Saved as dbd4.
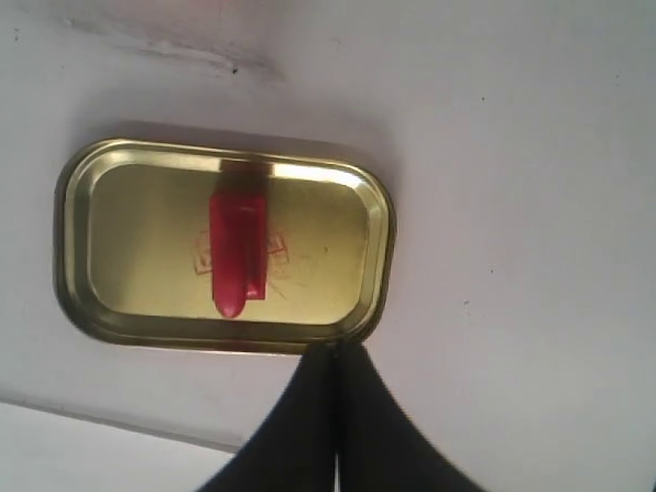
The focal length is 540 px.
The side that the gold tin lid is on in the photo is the left.
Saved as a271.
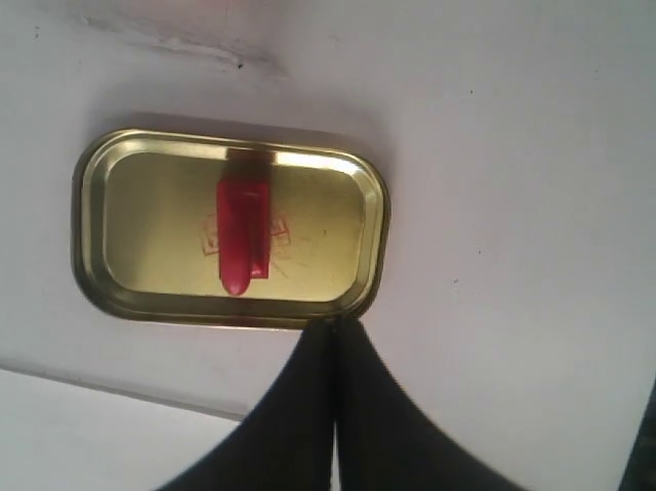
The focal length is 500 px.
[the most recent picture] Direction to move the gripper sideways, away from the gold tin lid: right.
